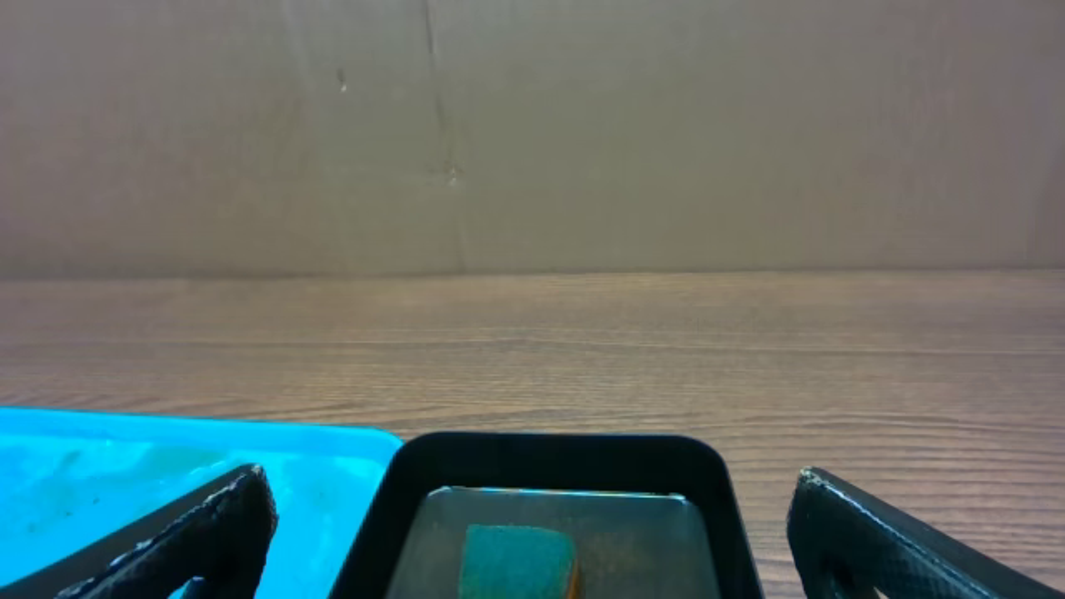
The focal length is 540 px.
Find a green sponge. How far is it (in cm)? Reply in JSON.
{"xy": [520, 558], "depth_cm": 25.7}
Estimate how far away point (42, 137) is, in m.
0.65
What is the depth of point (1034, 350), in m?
0.43
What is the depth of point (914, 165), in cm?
53.5
